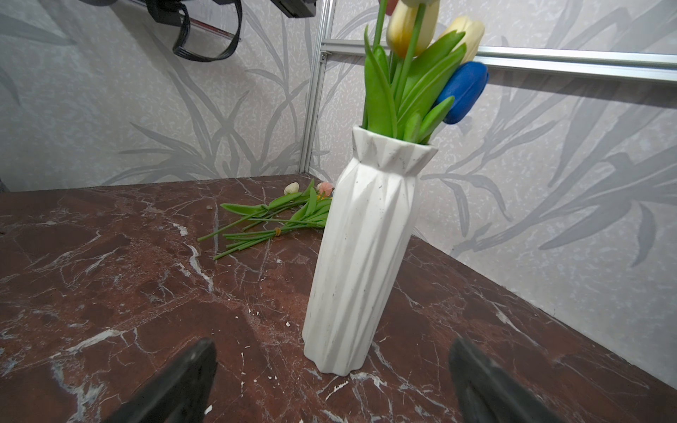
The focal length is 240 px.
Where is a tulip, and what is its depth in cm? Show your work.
Location: (400, 27)
Edge pixels: (389, 22), (434, 32)
Apparent span = sqrt((434 - 389)**2 + (32 - 22)**2) = 46 px
Physical span ~ 3.3 cm
Distance from the camera = focal length * physical span / apparent span = 240 * 3.3 / 46 = 17.2 cm
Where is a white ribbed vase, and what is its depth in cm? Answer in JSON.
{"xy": [374, 203], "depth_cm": 18.7}
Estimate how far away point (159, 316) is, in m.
0.28
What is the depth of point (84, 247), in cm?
35.0
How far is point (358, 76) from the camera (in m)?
0.72
